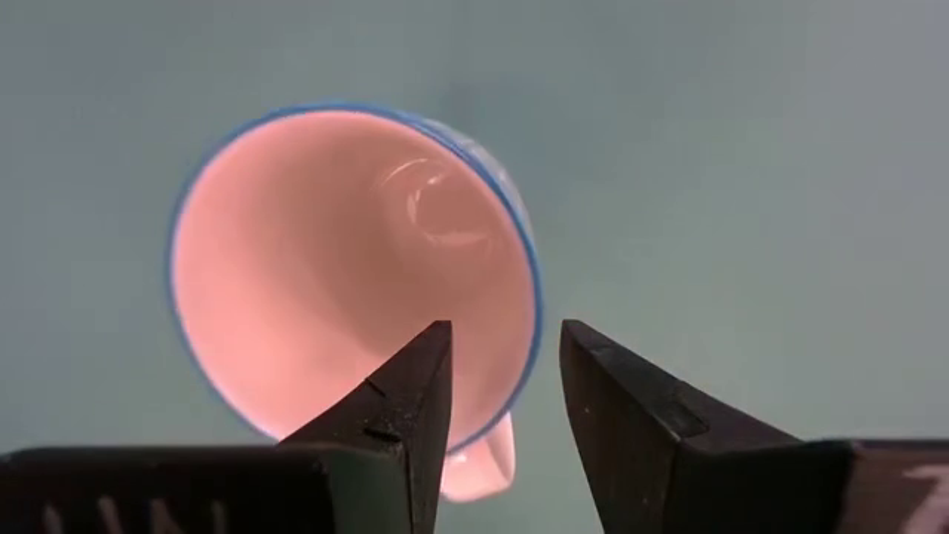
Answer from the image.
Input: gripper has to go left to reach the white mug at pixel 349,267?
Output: Yes.
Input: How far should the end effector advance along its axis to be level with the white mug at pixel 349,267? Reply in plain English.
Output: Projected onto the approach axis, the distance from the fingertips to the white mug at pixel 349,267 comes to 4.1 centimeters.
